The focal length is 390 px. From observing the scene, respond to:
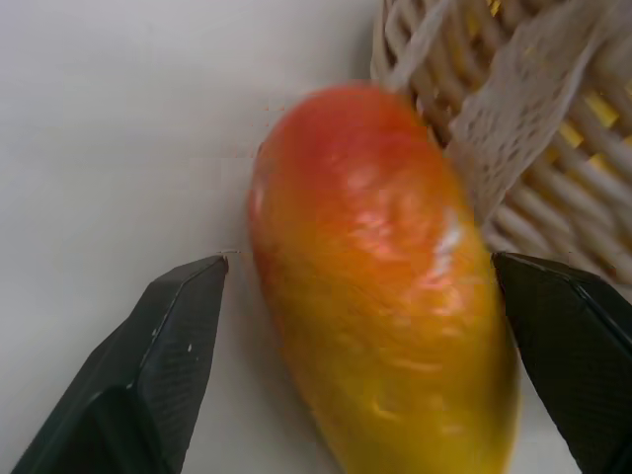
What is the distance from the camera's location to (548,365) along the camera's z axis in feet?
0.247

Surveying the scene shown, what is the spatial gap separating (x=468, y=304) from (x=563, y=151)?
1.69 inches

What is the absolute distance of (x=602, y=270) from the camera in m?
0.098

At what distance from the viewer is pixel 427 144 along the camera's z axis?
0.280 feet

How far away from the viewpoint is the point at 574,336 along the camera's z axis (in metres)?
0.069

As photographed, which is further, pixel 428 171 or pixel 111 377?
pixel 428 171

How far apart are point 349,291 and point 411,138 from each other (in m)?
0.036

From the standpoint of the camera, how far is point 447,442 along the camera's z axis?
0.072m

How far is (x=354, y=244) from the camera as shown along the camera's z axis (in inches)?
2.84

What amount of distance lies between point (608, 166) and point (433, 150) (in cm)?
3.7

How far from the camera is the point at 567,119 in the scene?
0.271ft

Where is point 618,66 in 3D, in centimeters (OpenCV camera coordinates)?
(5.6, -3.2, 7.1)

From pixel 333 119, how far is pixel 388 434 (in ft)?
0.207

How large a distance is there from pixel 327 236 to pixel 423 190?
0.022 meters

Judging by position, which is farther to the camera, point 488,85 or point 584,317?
point 488,85

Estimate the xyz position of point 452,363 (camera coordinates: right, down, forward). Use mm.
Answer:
(26, 23, 72)

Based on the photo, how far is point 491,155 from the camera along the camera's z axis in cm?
9.8

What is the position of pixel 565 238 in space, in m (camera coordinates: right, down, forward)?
(0.064, 0.000, 0.099)

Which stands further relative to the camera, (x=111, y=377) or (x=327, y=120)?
(x=327, y=120)

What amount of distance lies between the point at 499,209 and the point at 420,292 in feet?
0.152

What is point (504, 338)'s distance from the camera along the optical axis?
81 mm
